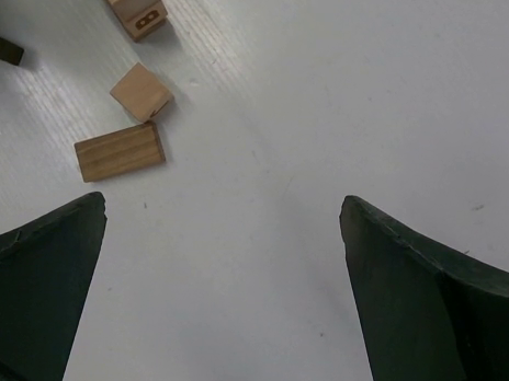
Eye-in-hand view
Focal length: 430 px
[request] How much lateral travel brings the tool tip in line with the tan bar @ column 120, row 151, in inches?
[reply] 3.1 in left
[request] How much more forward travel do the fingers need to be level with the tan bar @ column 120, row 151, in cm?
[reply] 11.7 cm
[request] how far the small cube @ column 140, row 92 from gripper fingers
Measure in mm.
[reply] 170 mm
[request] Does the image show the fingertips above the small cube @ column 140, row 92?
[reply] no
